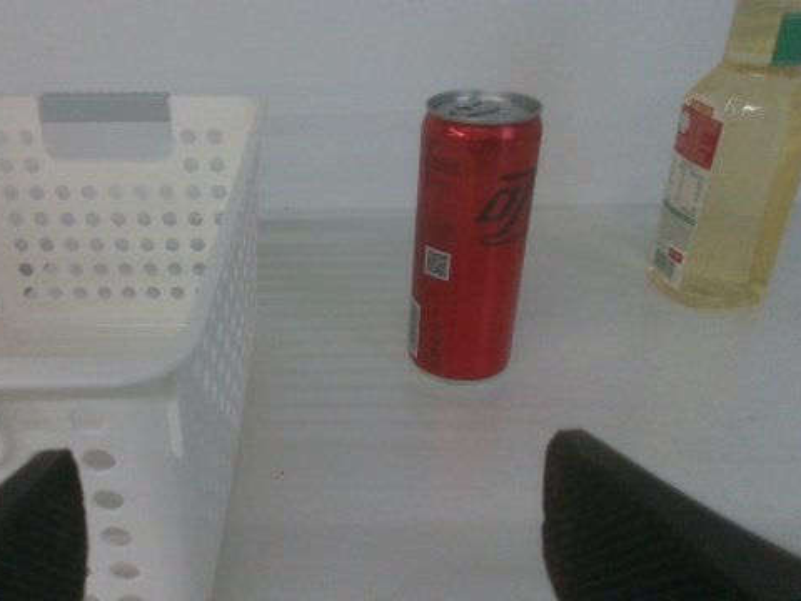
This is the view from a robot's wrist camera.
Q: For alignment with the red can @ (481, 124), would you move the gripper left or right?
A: right
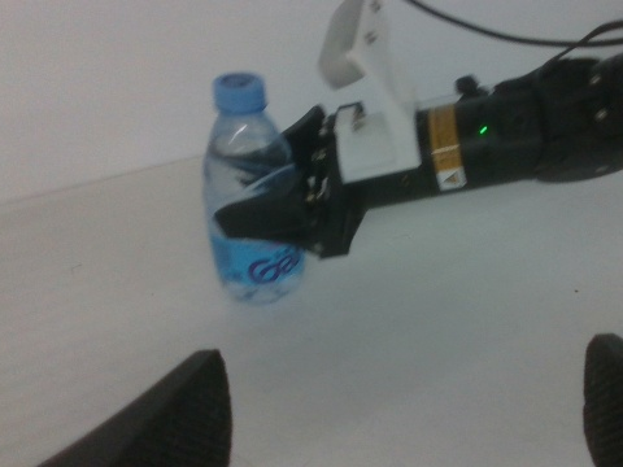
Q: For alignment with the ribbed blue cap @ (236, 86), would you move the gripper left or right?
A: left
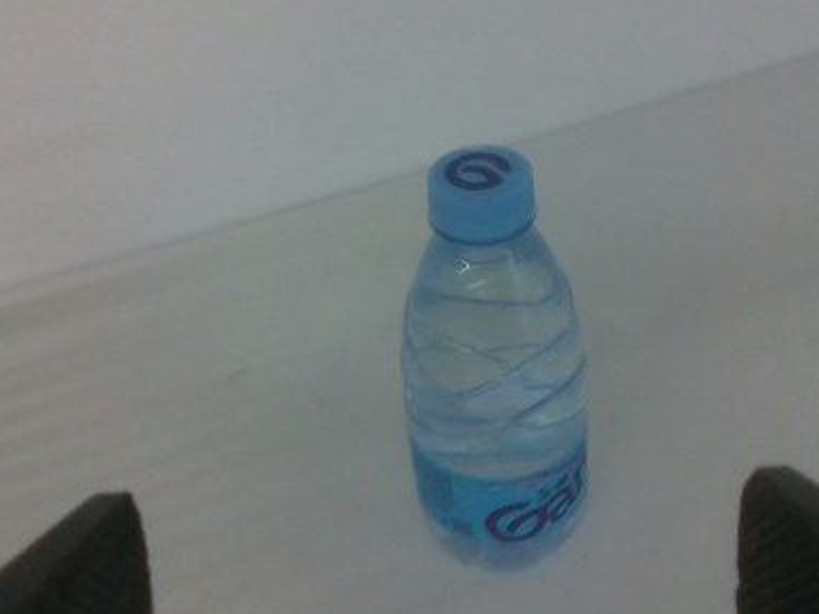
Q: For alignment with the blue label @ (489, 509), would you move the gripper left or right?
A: right
